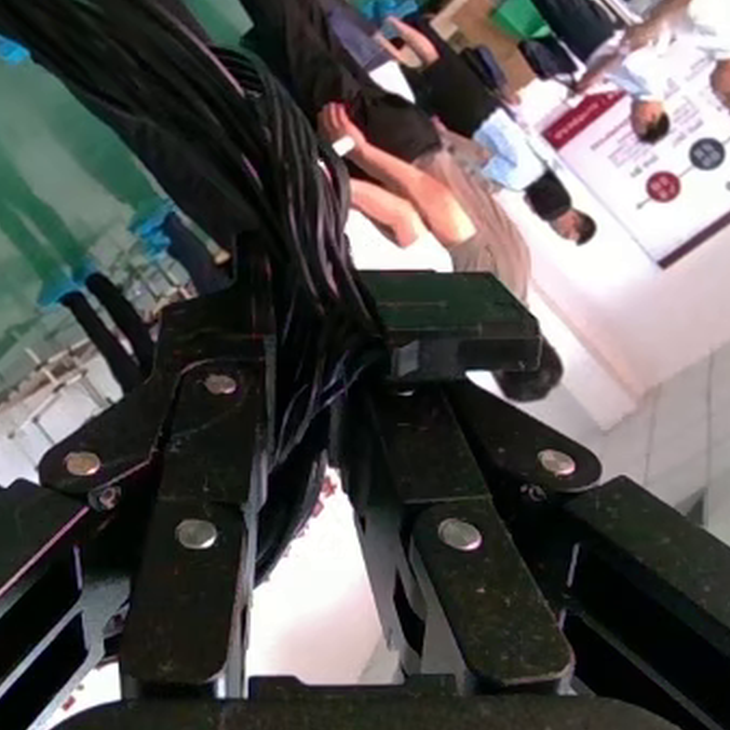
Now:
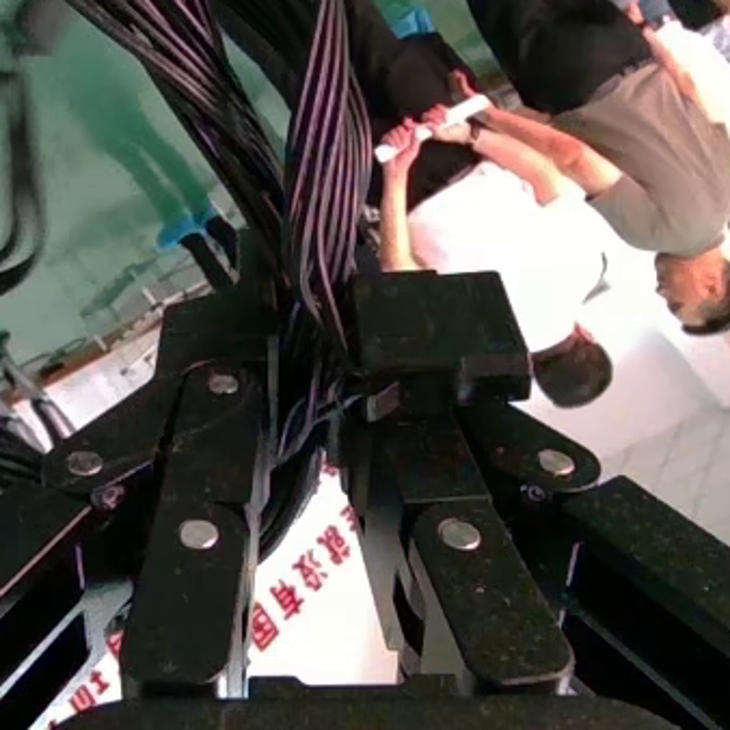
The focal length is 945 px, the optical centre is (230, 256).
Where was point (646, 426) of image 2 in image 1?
hidden
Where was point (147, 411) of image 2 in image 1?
on the gripper
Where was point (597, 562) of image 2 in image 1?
on the gripper
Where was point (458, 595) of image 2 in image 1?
on the gripper
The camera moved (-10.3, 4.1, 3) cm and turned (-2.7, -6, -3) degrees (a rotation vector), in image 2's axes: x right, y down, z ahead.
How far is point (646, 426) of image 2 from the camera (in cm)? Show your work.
Same point in image 1: hidden, so can't triangulate
Depth ≈ 657.4 cm
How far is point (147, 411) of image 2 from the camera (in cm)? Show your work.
Same point in image 1: it moves with the camera, so can't triangulate
Depth ≈ 11.3 cm
